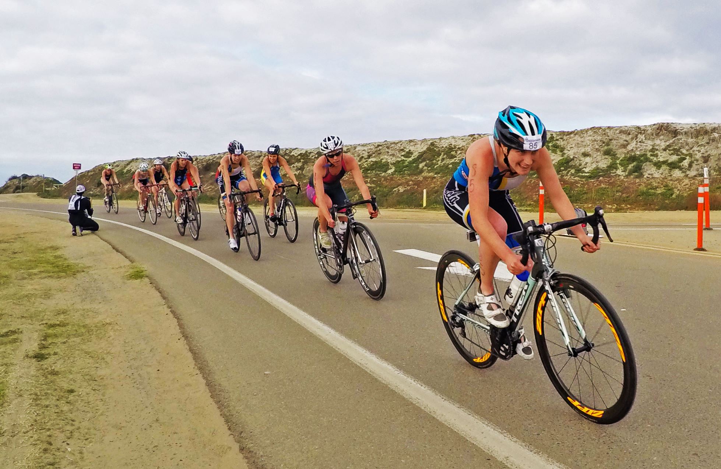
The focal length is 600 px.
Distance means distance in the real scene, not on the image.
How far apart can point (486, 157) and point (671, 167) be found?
3843 centimetres

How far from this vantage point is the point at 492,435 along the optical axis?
3375mm

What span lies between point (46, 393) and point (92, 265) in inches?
267

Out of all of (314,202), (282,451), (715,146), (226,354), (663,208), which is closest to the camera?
(282,451)

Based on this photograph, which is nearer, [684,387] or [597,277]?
[684,387]

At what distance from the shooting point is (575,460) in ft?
10.0

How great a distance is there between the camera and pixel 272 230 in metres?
13.9

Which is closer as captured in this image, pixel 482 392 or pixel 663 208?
pixel 482 392

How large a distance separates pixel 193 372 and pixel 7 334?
2.46 m

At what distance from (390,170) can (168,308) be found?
4238 centimetres

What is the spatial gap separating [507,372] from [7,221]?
76.5 ft

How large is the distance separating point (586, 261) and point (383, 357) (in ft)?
18.7

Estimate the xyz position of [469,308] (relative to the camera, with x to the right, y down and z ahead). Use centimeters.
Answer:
(83, 56, 455)

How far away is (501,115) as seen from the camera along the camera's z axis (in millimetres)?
3598

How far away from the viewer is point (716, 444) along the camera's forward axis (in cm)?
317

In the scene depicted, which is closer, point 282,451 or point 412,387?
point 282,451

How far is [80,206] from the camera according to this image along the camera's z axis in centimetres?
1608

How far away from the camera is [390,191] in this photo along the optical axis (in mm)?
34031

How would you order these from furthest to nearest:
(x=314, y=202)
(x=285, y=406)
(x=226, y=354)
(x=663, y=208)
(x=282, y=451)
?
(x=663, y=208)
(x=314, y=202)
(x=226, y=354)
(x=285, y=406)
(x=282, y=451)

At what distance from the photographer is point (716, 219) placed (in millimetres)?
18719

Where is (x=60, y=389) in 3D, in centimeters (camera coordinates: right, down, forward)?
(-218, 112, 431)

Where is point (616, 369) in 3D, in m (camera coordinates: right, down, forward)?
(1.38, 0.73, 3.21)

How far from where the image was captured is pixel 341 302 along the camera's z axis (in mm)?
6992
